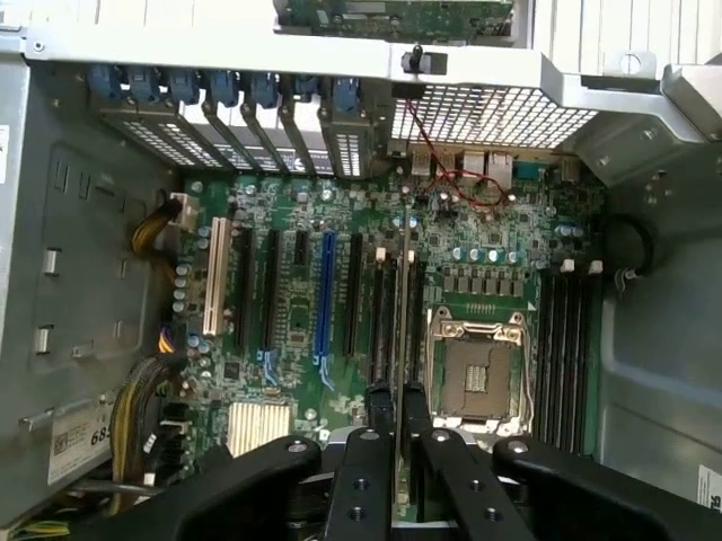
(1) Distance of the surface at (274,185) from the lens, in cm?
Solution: The surface at (274,185) sits about 33.9 centimetres away.
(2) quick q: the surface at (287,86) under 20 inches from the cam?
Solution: yes
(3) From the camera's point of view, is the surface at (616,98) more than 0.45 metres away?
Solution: no
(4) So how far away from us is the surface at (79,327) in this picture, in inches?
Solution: 9.4 inches or so.
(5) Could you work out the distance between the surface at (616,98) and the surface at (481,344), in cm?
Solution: They're about 18.5 centimetres apart.
